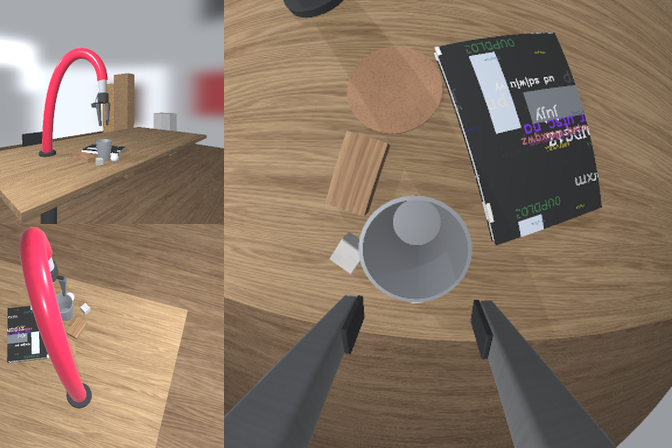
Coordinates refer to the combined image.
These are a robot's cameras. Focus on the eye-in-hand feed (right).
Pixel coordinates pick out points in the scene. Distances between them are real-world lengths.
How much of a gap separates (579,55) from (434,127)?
227 mm

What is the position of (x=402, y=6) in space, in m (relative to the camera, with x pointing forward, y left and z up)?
(0.207, 0.045, 0.258)

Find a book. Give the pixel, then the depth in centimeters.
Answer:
(522, 131), 24.4 centimeters

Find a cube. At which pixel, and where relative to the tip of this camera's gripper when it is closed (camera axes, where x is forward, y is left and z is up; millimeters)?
[347,253], offset (141, 93, 5)

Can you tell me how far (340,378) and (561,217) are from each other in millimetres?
1771

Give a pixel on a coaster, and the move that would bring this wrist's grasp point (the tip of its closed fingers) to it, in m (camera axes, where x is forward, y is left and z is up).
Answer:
(394, 90), offset (0.131, 0.041, 0.179)

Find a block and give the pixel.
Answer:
(357,173)

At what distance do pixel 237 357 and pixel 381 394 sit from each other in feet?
4.144

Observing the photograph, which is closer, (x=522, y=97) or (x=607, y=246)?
(x=522, y=97)

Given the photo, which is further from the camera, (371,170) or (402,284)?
(371,170)

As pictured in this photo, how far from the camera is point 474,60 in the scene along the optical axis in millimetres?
220

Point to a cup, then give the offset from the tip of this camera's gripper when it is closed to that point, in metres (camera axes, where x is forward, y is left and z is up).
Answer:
(415, 248), offset (0.165, 0.022, 0.009)

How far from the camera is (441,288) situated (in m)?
0.190

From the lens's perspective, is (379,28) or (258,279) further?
(258,279)

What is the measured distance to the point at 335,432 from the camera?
5.102 ft

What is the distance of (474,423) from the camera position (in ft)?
5.338

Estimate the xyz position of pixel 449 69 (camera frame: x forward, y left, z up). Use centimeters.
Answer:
(22.0, -0.6, 16.0)

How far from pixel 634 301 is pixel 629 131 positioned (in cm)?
29.2

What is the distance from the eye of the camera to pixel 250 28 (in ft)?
0.585

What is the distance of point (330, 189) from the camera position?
229mm

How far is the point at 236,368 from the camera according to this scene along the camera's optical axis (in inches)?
50.70

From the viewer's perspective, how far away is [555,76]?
232 mm
